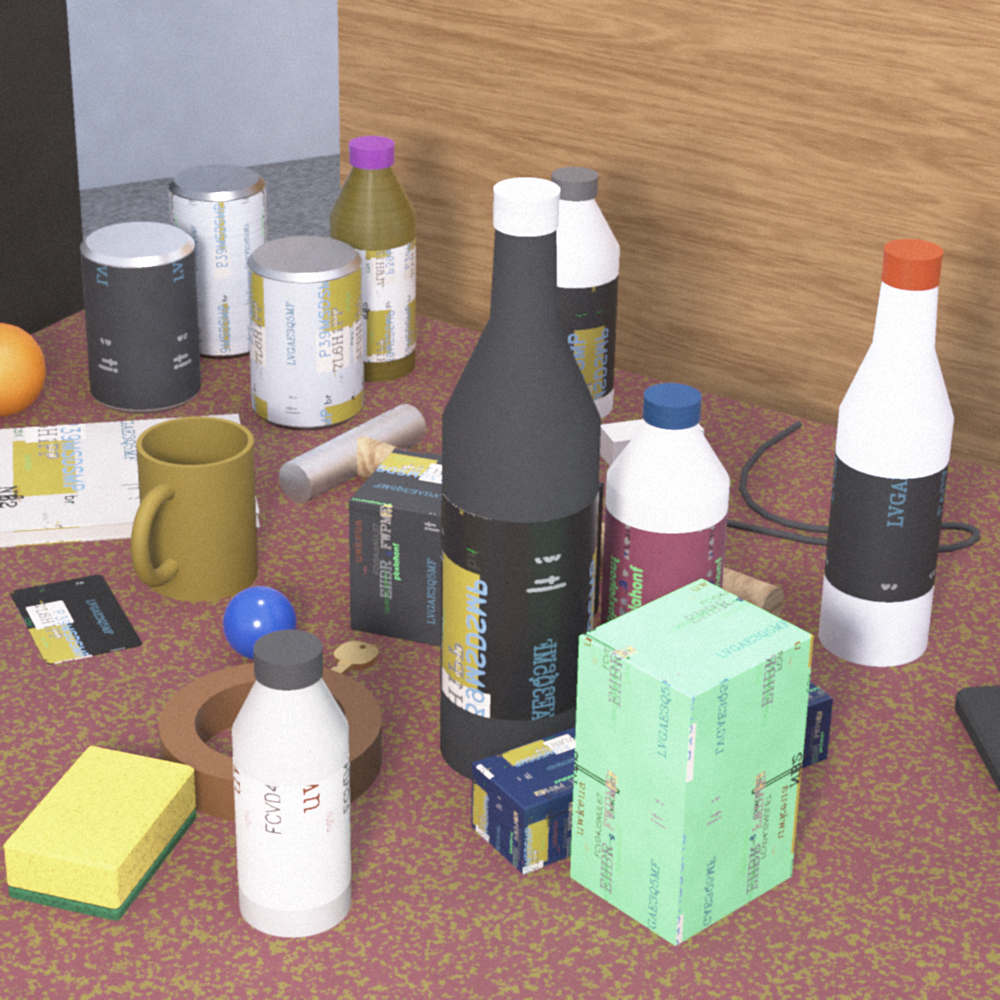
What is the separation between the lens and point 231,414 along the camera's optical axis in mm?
1516

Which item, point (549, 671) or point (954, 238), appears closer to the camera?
point (549, 671)

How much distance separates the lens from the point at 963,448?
68.21 inches

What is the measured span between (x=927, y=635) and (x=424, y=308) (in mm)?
775

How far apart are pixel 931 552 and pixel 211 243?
574 mm

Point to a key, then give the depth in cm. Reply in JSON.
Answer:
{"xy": [355, 656], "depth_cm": 126.3}

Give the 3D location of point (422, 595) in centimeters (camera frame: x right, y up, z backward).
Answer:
(-4.2, -5.2, -126.9)

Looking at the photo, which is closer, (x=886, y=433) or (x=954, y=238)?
(x=886, y=433)

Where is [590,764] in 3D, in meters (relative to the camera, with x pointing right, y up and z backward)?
(0.041, -0.120, -1.057)

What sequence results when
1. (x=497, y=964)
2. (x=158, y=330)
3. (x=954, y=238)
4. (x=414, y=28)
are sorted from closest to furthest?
(x=497, y=964)
(x=158, y=330)
(x=954, y=238)
(x=414, y=28)

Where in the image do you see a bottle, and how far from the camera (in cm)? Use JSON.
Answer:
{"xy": [663, 506], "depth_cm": 119.8}

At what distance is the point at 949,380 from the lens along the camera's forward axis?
171.7 cm

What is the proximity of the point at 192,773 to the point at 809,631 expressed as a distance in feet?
1.229

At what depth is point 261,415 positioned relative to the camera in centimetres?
152.6

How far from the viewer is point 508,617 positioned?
1.116m

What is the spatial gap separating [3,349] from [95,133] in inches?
125.78

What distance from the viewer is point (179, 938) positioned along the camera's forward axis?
1.051 metres

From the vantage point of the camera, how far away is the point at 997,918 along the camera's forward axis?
107.4cm

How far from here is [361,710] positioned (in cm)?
117.8
